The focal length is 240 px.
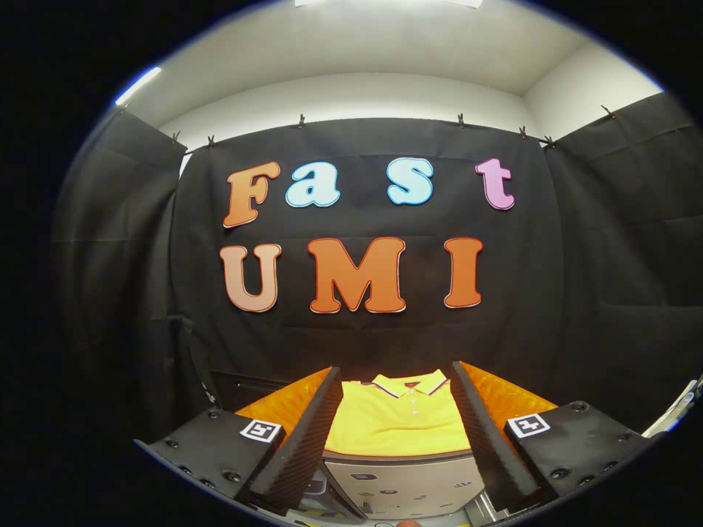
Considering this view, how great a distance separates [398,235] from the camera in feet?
3.006

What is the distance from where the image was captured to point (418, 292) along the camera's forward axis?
891 millimetres

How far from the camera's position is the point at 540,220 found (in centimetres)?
90.0

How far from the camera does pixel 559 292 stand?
0.837 meters

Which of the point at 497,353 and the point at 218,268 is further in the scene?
the point at 218,268

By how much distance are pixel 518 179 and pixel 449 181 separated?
1.427 ft

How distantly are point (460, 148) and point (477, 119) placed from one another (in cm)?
46.2

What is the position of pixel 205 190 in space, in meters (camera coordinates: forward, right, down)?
(1.019, -0.807, -0.436)

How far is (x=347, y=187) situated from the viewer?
0.964 m

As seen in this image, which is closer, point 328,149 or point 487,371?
point 487,371

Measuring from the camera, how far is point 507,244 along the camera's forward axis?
0.887 meters

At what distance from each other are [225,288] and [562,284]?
1.682m

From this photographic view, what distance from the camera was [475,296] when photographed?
2.849ft

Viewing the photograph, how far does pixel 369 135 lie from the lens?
98.9 centimetres

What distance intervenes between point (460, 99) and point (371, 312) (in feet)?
5.386

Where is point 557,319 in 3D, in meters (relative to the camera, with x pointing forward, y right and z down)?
(0.818, 1.024, 0.333)

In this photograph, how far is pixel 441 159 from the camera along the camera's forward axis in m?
0.957

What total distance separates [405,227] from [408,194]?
0.568 ft

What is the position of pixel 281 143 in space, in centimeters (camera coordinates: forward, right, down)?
(102.5, -39.3, -69.9)

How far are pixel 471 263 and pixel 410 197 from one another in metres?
0.411
